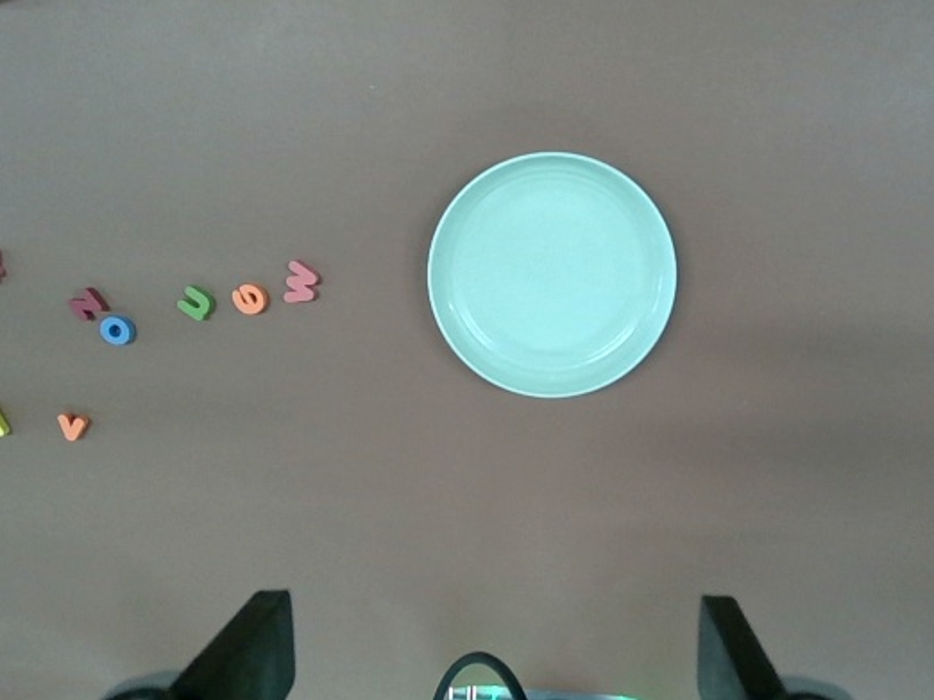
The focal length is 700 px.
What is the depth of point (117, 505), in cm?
65.2
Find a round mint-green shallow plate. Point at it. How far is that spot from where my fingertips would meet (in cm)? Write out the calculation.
Where the fingertips would meet: at (502, 611), depth ≈ 16.4 cm
Round mint-green shallow plate: at (553, 253), depth ≈ 56.9 cm
Forward = object depth - fingertip depth = 56.9 - 16.4 = 40.5 cm
Right of the fingertips ≈ 1.5 cm
Down from the fingertips ≈ -14.7 cm
Distance = sqrt(forward^2 + right^2 + down^2) = sqrt(40.5^2 + 1.5^2 + (-14.7)^2) = 43.1 cm
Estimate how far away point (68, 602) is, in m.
0.685
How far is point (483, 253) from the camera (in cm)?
56.9
